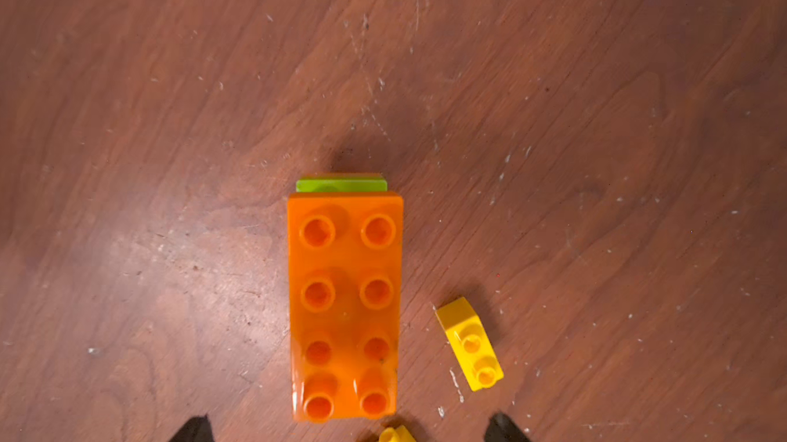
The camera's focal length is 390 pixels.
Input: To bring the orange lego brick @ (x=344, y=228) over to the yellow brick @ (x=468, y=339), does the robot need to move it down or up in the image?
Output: Down
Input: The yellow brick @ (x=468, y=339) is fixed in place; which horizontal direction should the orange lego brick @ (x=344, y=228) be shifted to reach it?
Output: Right
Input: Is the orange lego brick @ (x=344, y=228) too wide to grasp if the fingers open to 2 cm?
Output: Yes
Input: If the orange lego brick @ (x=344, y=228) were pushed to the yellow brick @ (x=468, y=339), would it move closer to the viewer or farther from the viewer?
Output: Farther
